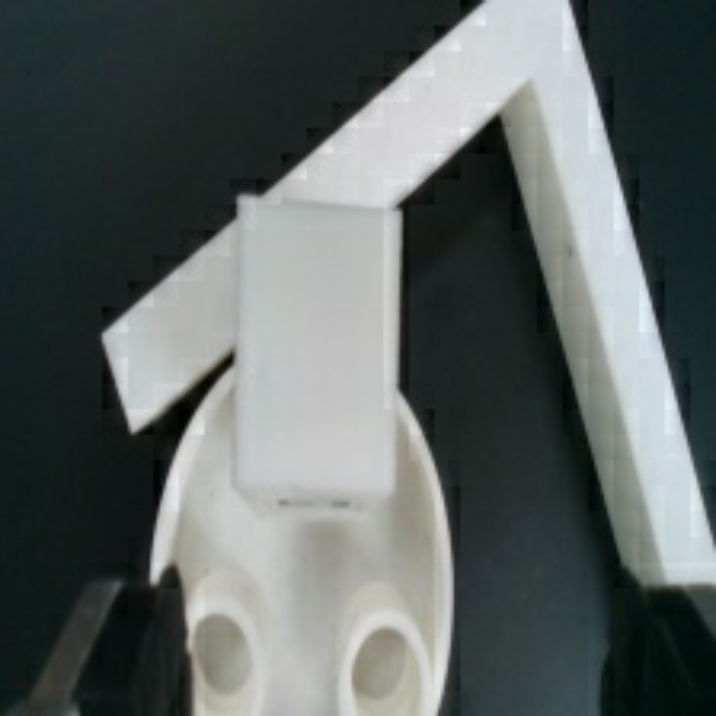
Input: How far off is point (532, 468) from whoever took this picture, in cm? Leave out the unit.
Output: 21
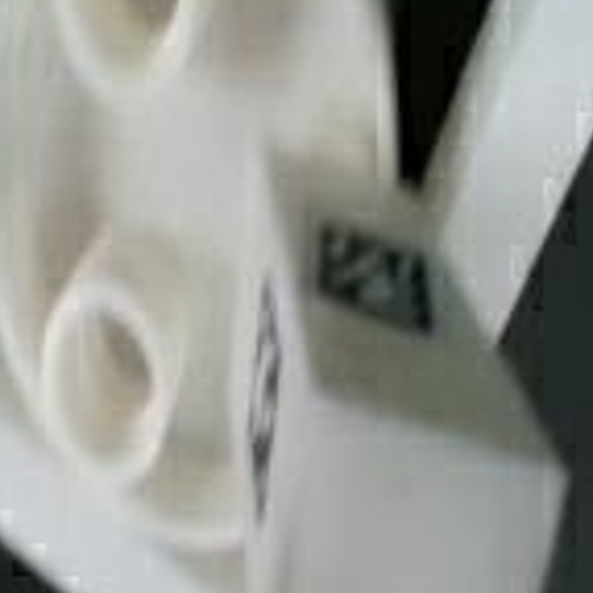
Input: How far off is point (524, 366) from whoever took this picture, in cm? Leave out the unit.
Output: 19
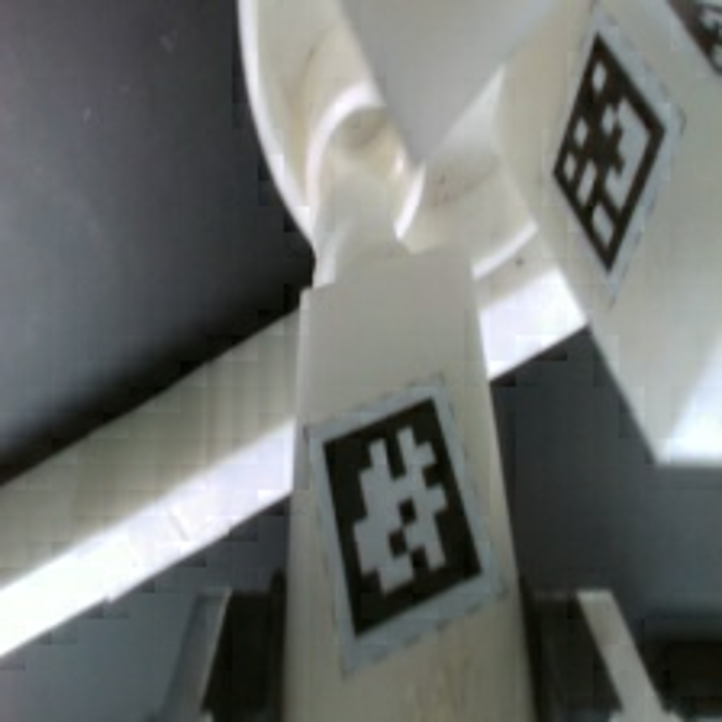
Input: How far off is point (249, 456) from whoever took this picture, in cm? Leave out the unit.
Output: 17
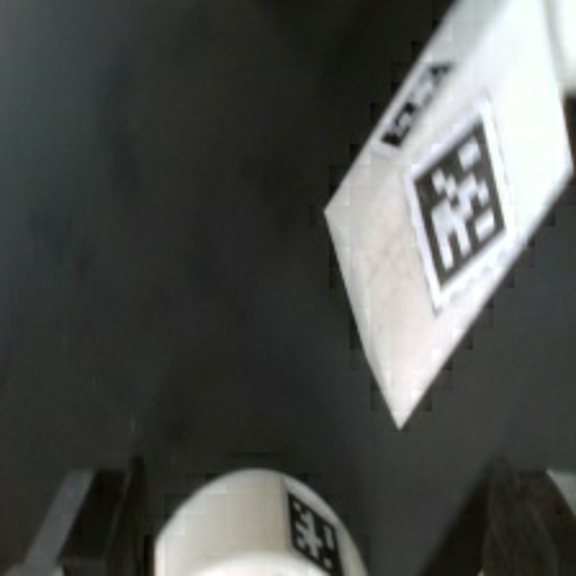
Input: How far off is point (507, 93) from whoever took this picture, in cm? Leave out the unit.
Output: 11
